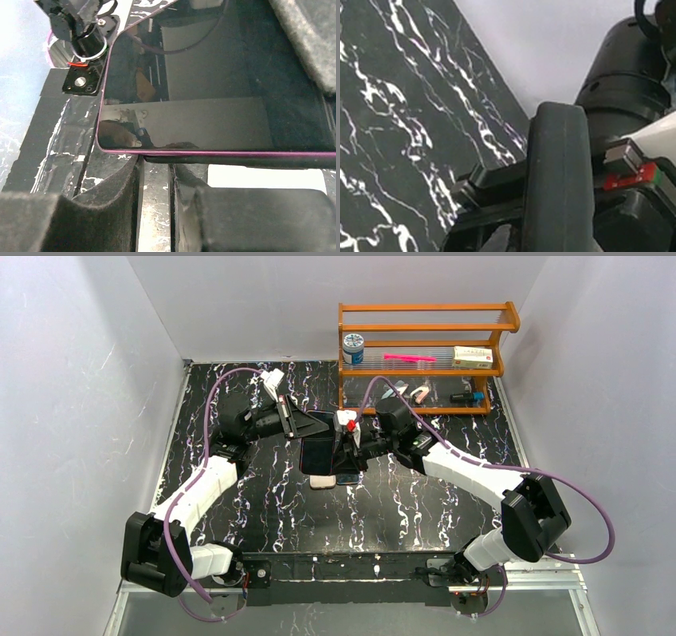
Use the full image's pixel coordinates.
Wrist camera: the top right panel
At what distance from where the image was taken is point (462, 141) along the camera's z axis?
64.7cm

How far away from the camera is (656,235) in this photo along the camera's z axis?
176mm

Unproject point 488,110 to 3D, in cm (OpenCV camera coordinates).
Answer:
(-2.3, -1.9, 72.2)

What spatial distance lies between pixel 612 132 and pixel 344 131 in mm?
330

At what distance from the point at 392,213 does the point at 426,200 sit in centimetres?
5.2

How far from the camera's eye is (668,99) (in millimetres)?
242

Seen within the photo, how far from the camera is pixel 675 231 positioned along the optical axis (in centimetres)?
18.4

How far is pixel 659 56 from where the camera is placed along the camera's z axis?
0.26m

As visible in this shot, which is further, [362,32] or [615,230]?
[362,32]

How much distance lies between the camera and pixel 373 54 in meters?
0.57

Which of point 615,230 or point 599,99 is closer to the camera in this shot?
point 615,230

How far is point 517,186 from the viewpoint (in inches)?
8.78

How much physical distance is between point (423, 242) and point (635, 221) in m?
0.39

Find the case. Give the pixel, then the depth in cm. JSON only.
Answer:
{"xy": [560, 227], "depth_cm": 9.8}

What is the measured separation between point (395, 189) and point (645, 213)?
0.38m

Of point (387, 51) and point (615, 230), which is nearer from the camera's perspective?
point (615, 230)

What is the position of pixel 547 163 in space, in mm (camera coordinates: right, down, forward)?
(8, 7, 110)

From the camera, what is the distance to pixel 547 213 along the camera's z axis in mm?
100
